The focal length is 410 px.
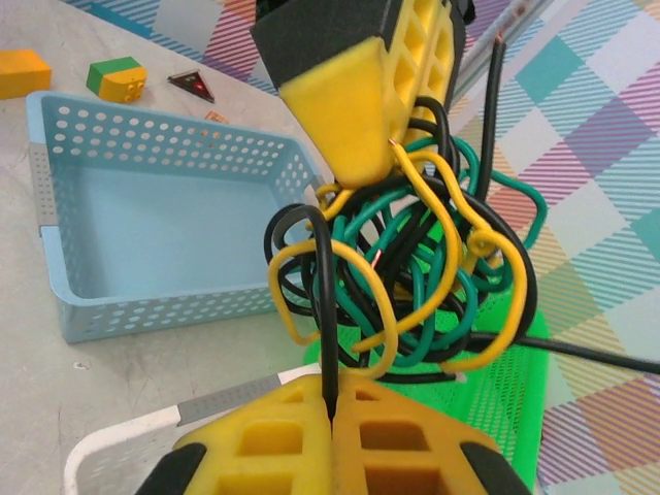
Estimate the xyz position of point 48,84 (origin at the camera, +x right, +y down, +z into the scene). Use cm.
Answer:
(-30.3, -18.1, 44.0)

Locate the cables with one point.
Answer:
[413, 268]

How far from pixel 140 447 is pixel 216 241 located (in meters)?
0.241

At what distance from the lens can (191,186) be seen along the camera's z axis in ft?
1.595

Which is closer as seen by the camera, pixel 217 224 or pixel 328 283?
pixel 328 283

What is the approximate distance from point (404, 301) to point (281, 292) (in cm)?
4.1

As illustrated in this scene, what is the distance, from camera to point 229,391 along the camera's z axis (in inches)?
11.17

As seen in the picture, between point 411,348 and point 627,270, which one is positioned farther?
point 627,270

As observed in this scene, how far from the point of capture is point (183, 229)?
1.452 feet

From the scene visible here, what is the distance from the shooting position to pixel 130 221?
41.2cm

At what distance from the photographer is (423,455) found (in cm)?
6.1

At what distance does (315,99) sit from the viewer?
0.115 metres

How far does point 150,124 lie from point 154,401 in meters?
0.268

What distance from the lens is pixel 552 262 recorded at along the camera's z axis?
61.2 cm

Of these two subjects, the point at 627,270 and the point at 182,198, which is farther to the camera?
the point at 627,270

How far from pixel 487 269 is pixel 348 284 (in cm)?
3.8

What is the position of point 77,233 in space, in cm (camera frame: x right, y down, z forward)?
(-23.0, -1.4, 37.4)

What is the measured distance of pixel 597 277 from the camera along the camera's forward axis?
0.556 m
